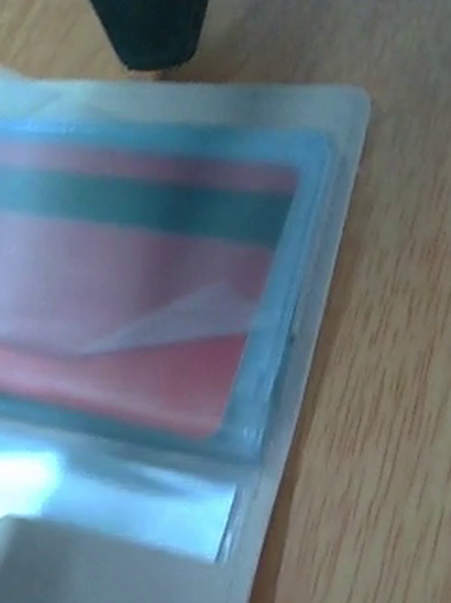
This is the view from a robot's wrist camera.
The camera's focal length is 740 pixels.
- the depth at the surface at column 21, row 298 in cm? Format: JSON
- {"estimate_cm": 13.7}
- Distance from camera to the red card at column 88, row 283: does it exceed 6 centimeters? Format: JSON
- {"estimate": true}
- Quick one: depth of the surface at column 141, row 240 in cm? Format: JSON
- {"estimate_cm": 14.0}
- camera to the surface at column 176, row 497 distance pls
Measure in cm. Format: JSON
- {"estimate_cm": 11.5}
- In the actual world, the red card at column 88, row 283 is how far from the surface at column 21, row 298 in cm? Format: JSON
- {"estimate_cm": 1.3}
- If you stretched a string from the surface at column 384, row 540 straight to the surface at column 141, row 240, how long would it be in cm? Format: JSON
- {"estimate_cm": 6.9}
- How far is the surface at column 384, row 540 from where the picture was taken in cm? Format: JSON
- {"estimate_cm": 10.9}
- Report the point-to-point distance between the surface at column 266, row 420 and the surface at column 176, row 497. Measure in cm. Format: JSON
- {"estimate_cm": 1.9}
